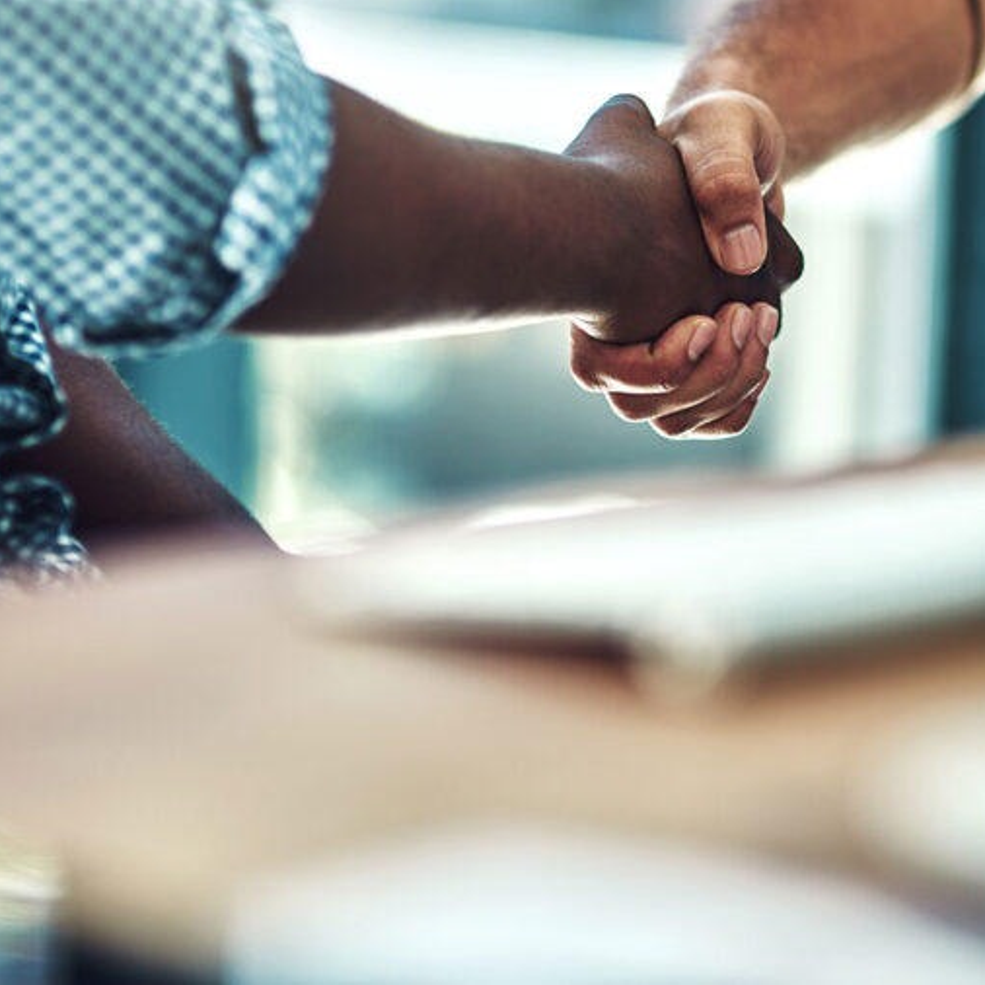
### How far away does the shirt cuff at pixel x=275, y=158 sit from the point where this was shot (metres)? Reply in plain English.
Estimated at 1.39 metres.

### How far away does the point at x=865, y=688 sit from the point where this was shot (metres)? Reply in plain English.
Estimated at 1.17 metres.

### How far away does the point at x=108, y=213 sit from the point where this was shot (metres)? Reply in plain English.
Estimated at 1.37 metres.

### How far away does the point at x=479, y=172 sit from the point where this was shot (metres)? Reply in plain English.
Estimated at 1.51 metres.

